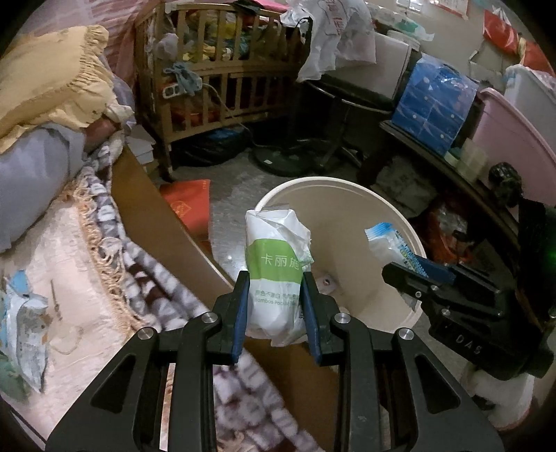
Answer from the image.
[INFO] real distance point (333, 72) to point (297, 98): 0.250 metres
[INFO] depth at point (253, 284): 0.103 metres
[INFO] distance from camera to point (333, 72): 0.852 metres
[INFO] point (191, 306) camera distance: 0.168 metres
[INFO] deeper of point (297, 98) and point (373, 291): point (297, 98)
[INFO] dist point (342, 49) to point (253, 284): 1.032 metres
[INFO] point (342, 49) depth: 0.665 metres
